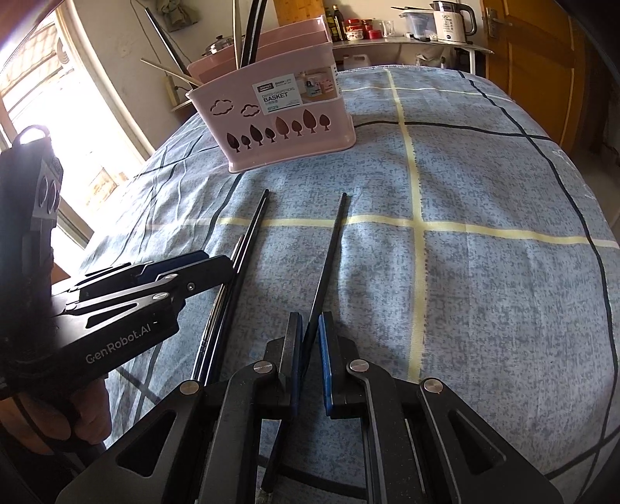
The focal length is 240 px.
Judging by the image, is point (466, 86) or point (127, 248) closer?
point (127, 248)

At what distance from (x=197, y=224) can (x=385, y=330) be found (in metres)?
0.188

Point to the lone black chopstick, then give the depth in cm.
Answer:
(329, 252), 15.0 cm

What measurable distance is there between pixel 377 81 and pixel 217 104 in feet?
1.002

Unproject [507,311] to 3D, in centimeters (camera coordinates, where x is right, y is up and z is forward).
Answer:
(11.0, -2.8, 9.6)

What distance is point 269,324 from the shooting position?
5.33 inches

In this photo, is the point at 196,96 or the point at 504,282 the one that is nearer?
the point at 504,282

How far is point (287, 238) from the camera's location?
16.8 cm

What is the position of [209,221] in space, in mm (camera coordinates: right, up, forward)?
(-92, 36, 206)

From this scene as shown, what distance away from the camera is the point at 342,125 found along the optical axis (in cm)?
20.4

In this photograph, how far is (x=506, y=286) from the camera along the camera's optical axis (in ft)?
0.337

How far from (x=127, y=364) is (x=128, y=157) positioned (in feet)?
5.547

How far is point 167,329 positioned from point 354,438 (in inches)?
3.79

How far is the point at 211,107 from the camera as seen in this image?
0.186 m

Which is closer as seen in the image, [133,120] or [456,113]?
[456,113]

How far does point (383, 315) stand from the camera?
0.119 meters

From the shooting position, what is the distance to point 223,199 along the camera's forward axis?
22.3 cm

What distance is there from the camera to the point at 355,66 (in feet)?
3.455
